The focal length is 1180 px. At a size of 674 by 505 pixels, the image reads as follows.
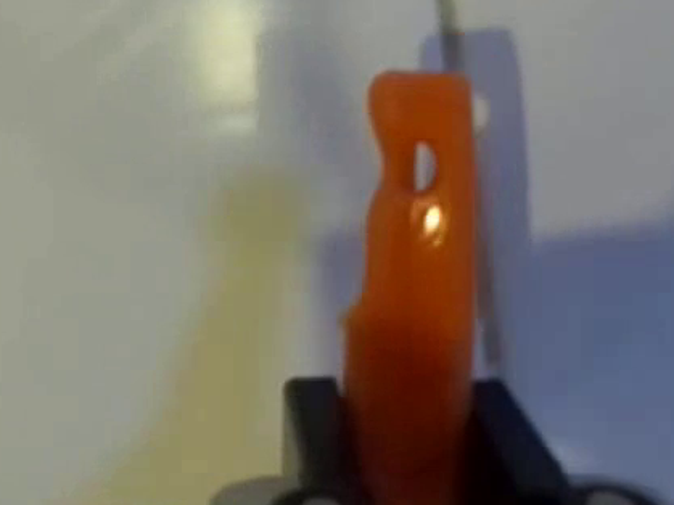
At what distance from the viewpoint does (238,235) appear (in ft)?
0.631

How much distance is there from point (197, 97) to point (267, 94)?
11 mm

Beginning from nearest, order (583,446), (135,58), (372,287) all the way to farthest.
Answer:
(372,287) < (135,58) < (583,446)

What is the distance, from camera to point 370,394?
15.9cm

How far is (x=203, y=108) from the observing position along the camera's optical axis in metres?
0.184

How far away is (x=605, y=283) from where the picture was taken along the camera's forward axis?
0.623 ft

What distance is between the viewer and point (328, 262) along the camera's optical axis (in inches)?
7.60

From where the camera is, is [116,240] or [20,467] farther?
[20,467]

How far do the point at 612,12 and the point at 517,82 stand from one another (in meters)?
0.016

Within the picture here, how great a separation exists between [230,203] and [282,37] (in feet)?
0.092

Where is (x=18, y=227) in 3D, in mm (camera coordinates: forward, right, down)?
(195, -54, -4)

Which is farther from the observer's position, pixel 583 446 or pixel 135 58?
pixel 583 446

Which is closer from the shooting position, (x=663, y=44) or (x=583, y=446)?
(x=663, y=44)

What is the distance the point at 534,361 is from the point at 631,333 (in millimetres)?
15

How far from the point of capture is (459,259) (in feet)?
0.516

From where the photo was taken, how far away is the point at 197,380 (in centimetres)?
20.4

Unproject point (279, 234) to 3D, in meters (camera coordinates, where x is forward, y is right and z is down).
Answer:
(0.192, -0.010, -0.003)

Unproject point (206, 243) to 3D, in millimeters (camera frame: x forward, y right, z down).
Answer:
(193, -22, -1)

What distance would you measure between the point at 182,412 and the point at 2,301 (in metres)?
0.037

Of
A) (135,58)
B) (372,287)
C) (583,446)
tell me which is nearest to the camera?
(372,287)

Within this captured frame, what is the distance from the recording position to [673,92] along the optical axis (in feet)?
0.580

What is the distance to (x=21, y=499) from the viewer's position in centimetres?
21.9

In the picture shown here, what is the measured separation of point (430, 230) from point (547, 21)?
0.128 ft
